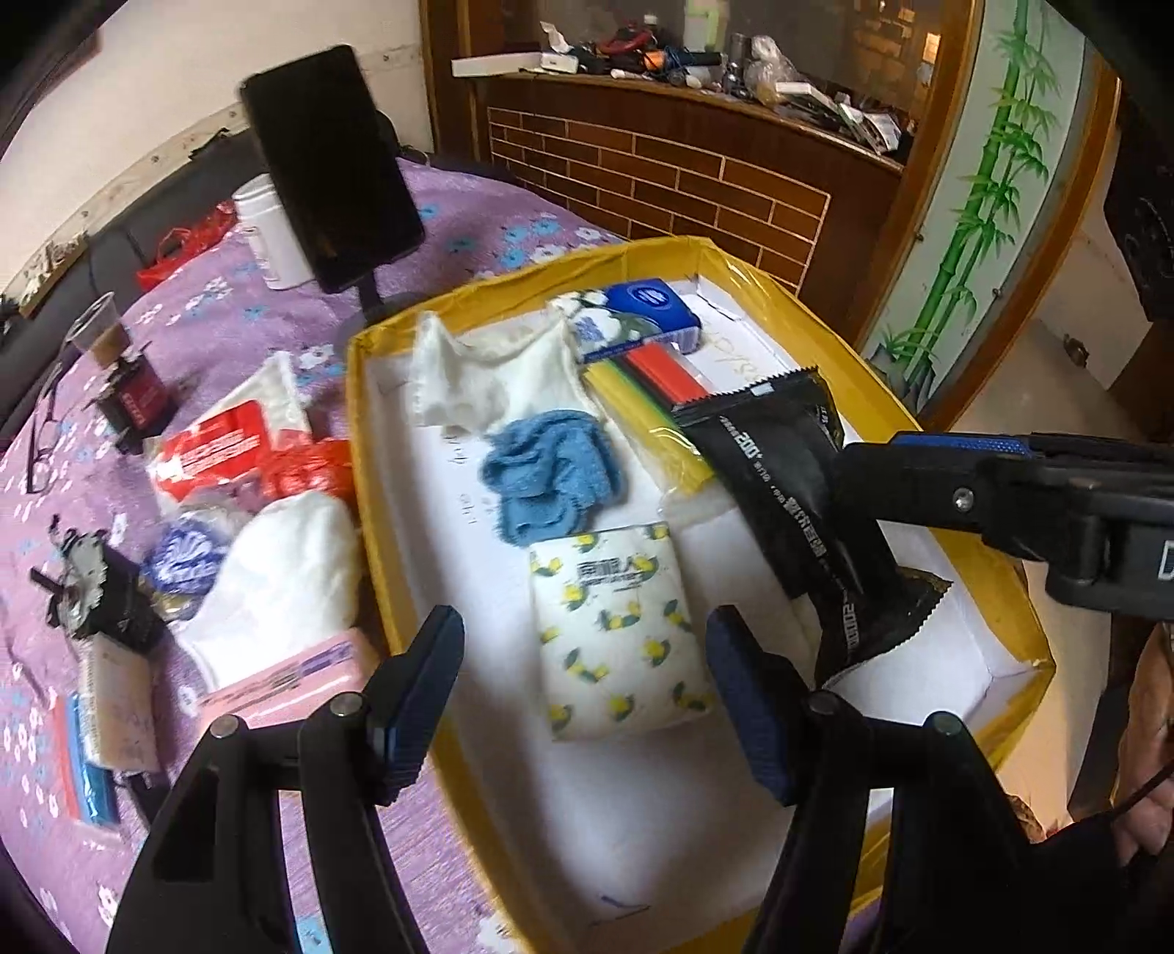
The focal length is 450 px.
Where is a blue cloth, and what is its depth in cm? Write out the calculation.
Pixel: (551, 478)
Edges: (495, 494), (615, 453)
Size in pixels = √((615 - 495)² + (494 - 453)²) = 127 px
Real size ≈ 5.1 cm
Distance = focal length · real size / size in pixels = 450 · 5.1 / 127 = 18.1 cm
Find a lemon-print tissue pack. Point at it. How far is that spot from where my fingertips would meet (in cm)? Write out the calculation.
Where the fingertips would meet: at (584, 611), depth ≈ 13.1 cm
Lemon-print tissue pack: at (617, 632), depth ≈ 14.2 cm
Forward = object depth - fingertip depth = 14.2 - 13.1 = 1.1 cm
Right of the fingertips ≈ 1.1 cm
Down from the fingertips ≈ 1.1 cm
Distance = √(forward² + right² + down²) = √(1.1² + 1.1² + 1.1²) = 1.9 cm
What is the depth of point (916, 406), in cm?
81.5
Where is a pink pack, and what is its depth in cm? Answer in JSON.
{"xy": [287, 676], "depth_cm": 10.8}
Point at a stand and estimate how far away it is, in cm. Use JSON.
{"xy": [368, 297], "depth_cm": 26.3}
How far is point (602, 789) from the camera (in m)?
0.136
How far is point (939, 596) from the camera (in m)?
0.135
